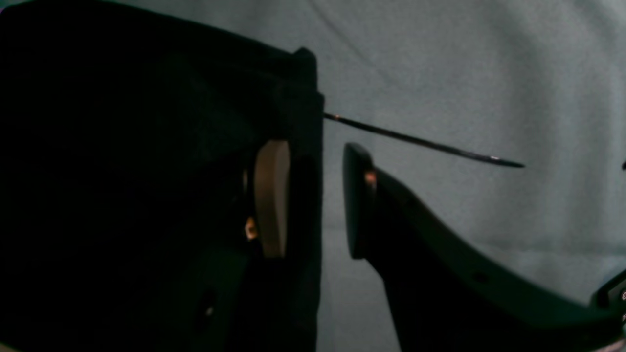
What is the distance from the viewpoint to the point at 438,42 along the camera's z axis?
0.525 ft

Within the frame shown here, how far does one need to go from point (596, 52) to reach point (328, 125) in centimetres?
18.0

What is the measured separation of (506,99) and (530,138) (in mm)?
28

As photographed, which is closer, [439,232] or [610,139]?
[439,232]

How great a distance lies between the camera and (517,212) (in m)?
0.167

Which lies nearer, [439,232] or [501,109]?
[439,232]

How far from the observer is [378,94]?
0.520ft

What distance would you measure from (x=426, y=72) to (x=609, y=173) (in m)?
0.139

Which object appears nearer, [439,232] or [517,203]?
[439,232]

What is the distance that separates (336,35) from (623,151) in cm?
20.1

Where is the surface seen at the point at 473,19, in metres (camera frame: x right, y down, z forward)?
(0.097, -0.095, 0.161)

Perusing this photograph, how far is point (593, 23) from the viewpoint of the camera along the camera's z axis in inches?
6.57

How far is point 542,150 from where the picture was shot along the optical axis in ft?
0.546

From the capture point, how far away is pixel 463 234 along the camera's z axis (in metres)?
0.167

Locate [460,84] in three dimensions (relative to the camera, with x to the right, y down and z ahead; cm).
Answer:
(8.9, -5.5, 16.2)

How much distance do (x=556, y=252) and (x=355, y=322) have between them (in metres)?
0.136

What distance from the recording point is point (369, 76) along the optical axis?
0.517ft

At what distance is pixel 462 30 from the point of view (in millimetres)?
161

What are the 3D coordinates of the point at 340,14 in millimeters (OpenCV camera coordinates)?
(16, -94, 155)

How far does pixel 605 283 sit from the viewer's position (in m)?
0.174

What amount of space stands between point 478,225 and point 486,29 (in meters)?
0.120
